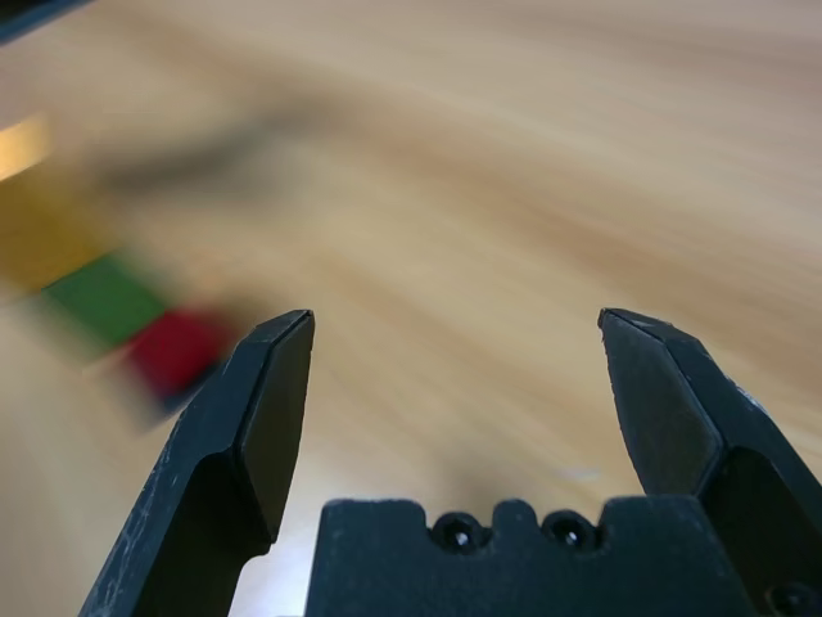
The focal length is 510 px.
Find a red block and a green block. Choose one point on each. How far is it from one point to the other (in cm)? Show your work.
Red block: pixel (181, 346), depth ≈ 24.8 cm
Green block: pixel (86, 298), depth ≈ 21.2 cm
Gap in the image plane ≈ 3.4 cm
Depth gap = 24.8 - 21.2 = 3.6 cm
Straight-line distance = √(gap in the image plane² + depth gap²) = √(3.4² + 3.6²) = 5.0 cm
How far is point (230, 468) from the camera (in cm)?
8.0
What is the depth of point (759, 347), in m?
0.194
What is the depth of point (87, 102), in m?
0.461
